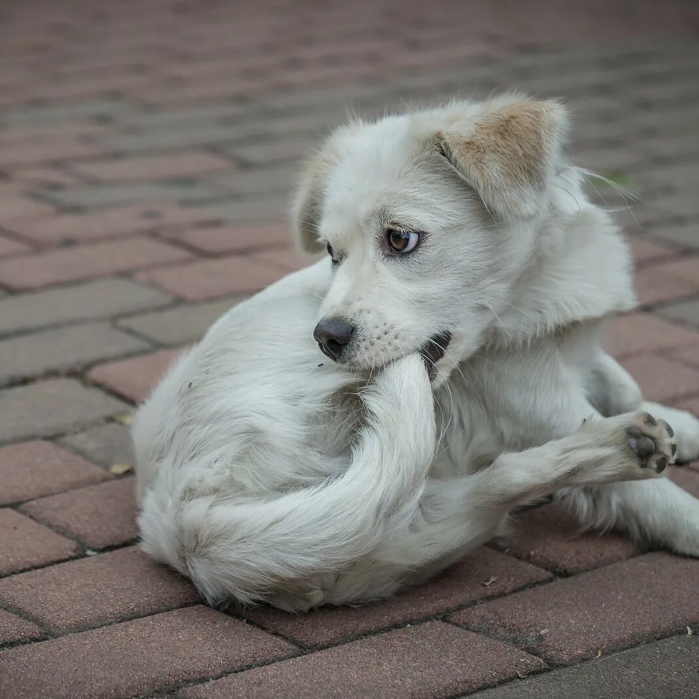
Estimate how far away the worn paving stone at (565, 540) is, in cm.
268.2
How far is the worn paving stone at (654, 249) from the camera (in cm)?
442.2
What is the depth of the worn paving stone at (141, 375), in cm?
347.9
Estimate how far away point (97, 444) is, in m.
3.113
